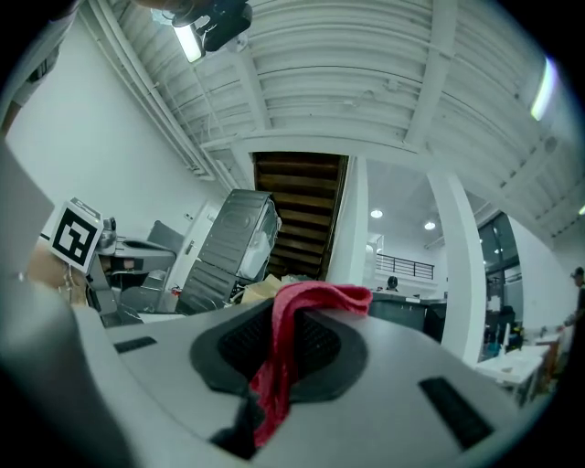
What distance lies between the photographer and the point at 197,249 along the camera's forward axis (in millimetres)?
2694

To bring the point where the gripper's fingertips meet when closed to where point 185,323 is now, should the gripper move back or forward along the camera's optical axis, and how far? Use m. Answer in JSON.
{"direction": "back", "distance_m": 0.050}

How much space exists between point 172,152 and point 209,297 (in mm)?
2481

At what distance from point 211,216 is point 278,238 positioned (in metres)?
1.669

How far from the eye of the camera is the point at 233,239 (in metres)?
1.174

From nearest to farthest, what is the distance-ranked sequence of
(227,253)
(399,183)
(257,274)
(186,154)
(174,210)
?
(227,253), (257,274), (186,154), (174,210), (399,183)

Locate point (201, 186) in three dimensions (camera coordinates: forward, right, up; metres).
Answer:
(2.560, -1.751, 1.003)

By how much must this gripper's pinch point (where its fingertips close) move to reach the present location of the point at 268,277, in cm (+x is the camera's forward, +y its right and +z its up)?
(108.3, -14.3, -33.4)

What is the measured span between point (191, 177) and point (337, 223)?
2.842 meters

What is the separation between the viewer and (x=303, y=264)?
2672mm

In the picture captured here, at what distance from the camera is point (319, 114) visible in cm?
123.3

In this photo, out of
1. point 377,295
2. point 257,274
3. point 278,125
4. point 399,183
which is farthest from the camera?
point 399,183

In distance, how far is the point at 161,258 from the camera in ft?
0.557

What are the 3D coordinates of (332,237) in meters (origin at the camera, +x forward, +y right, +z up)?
(2.251, 0.791, -0.058)

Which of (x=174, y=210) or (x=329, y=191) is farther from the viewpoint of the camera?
(x=174, y=210)

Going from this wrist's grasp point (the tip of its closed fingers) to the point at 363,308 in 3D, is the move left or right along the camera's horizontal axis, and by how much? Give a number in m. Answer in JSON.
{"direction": "right", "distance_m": 0.071}

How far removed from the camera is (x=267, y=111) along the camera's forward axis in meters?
1.313

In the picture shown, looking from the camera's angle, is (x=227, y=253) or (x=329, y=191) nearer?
(x=227, y=253)

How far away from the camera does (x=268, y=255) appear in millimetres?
1449

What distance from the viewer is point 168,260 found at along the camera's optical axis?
0.183 m

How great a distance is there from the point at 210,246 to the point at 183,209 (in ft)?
5.805

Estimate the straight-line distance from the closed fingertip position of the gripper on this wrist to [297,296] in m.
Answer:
0.021

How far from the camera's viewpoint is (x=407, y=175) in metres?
2.144

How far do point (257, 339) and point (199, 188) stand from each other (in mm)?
3179

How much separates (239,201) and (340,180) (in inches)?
50.60

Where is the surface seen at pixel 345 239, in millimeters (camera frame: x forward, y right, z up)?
(1355, 616, -64)

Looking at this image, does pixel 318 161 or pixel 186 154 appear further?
pixel 186 154
